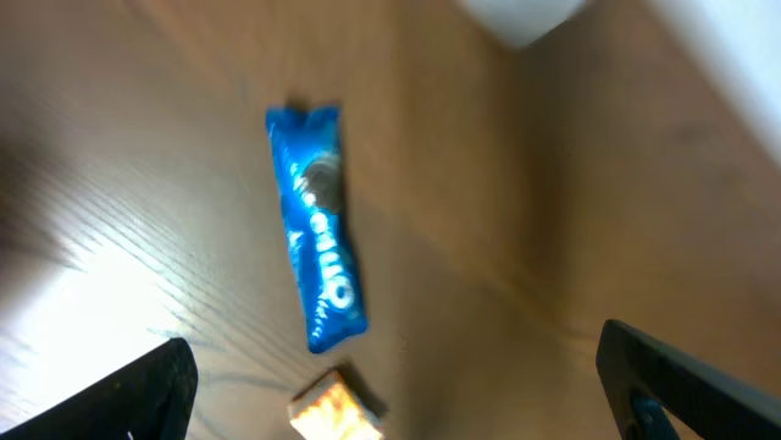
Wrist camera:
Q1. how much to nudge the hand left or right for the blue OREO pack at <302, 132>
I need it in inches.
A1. left: 2.7

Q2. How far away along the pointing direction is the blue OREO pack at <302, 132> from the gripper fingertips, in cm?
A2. 23.9

